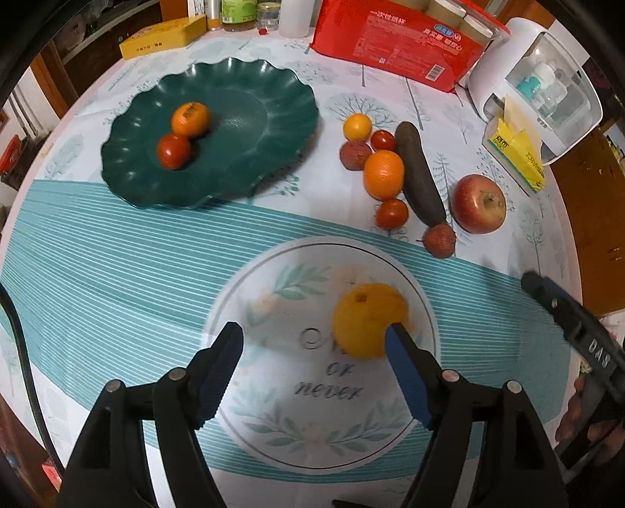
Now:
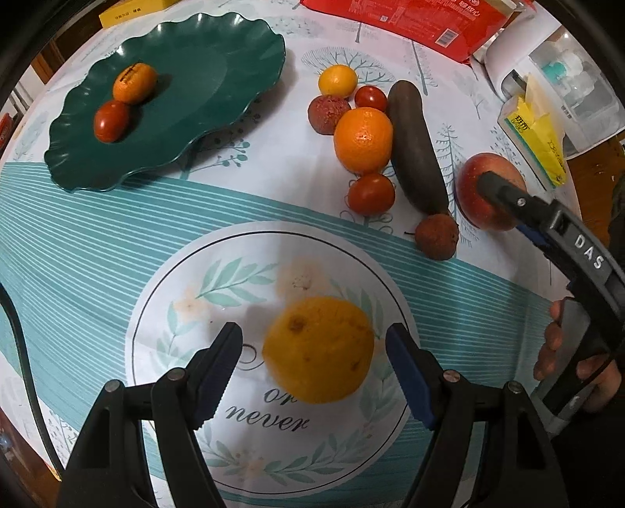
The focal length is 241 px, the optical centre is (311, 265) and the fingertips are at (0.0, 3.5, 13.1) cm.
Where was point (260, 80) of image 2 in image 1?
[300, 126]
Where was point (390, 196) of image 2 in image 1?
[405, 214]
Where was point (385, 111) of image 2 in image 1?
[395, 150]
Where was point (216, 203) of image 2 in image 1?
[279, 223]
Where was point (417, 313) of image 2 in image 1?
[432, 299]
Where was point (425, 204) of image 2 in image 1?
[429, 218]
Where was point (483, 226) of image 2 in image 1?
[474, 232]
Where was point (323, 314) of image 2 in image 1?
[367, 301]
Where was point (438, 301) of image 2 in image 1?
[446, 289]
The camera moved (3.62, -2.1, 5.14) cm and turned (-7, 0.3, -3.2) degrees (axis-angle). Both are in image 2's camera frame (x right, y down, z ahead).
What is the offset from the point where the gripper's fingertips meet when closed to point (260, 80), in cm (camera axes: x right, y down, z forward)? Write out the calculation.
In image 1: (300, 126)
Lens distortion: too large to triangulate
Estimated depth ≈ 14.0 cm
Right of the camera ≈ -3.8 cm
Down from the camera ≈ -14.0 cm
Offset = (right, down, depth) - fingertips = (-3.8, -14.0, 14.0) - (0.0, 3.5, 13.1) = (-3.8, -17.5, 0.9) cm
Between the fingers? no
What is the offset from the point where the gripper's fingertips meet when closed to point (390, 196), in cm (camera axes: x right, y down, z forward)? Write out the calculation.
In image 1: (405, 214)
Lens distortion: too large to triangulate
Estimated depth ≈ 13.9 cm
Right of the camera ≈ 4.9 cm
Down from the camera ≈ -4.2 cm
Offset = (right, down, depth) - fingertips = (4.9, -4.2, 13.9) - (0.0, 3.5, 13.1) = (4.9, -7.7, 0.8) cm
Between the fingers? no
